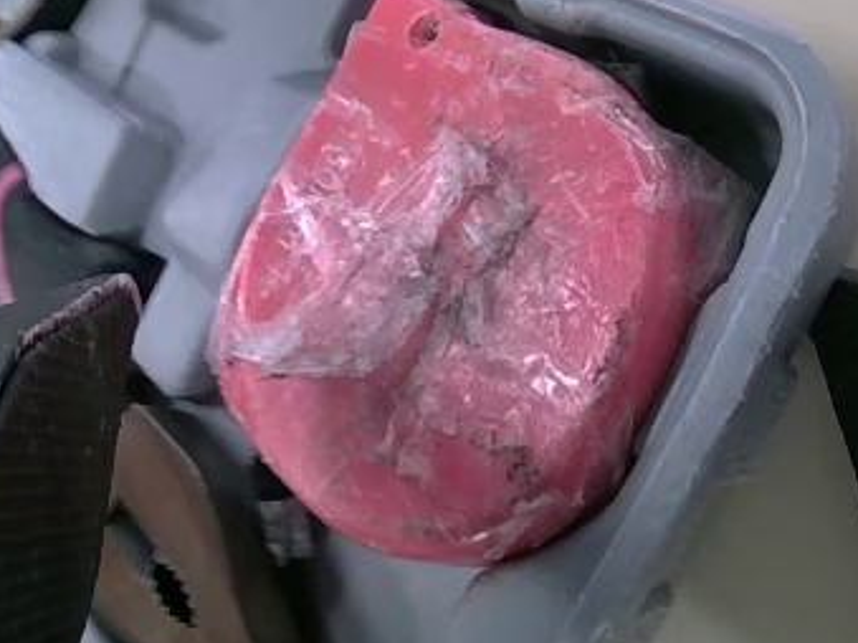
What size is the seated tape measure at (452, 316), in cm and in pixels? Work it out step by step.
Real size ≈ 5.3 cm
Endpoints: (339, 533), (586, 62)
Size in the image = √((586 - 339)² + (533 - 62)²) = 532 px
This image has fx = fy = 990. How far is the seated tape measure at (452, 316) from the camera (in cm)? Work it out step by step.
Distance from the camera = focal length × real size / size in the image = 990 × 5.3 / 532 = 9.9 cm
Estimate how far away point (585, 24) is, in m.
0.098
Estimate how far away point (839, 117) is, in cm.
8.0
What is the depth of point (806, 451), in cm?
9.4
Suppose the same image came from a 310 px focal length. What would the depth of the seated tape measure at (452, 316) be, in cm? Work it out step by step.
Distance from the camera = focal length × real size / size in the image = 310 × 5.3 / 532 = 3.1 cm
